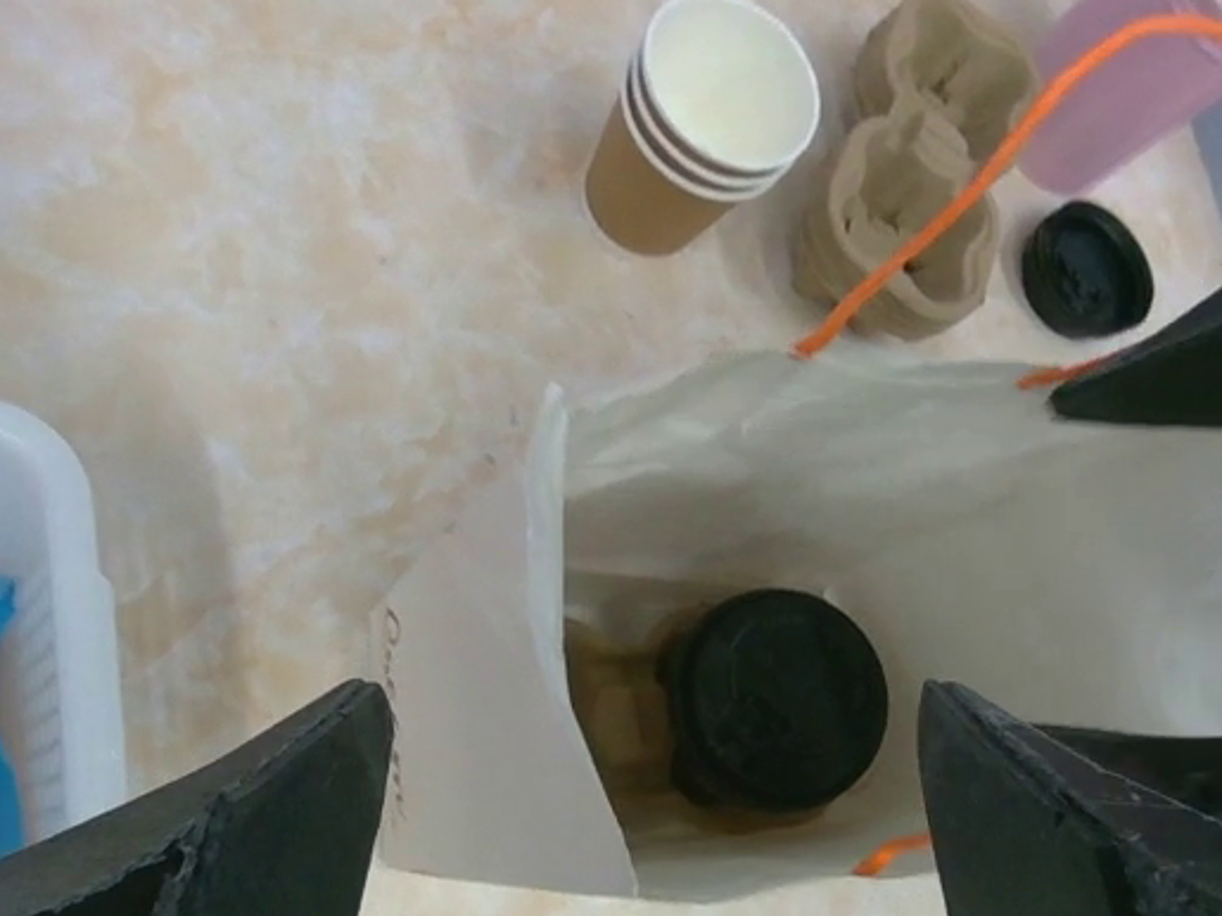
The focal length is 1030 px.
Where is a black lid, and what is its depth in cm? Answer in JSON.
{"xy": [1083, 255], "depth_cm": 67.8}
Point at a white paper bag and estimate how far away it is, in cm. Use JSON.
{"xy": [1028, 544], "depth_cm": 36.5}
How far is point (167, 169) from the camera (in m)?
0.46
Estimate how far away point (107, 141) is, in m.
0.46
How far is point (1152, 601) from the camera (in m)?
0.33
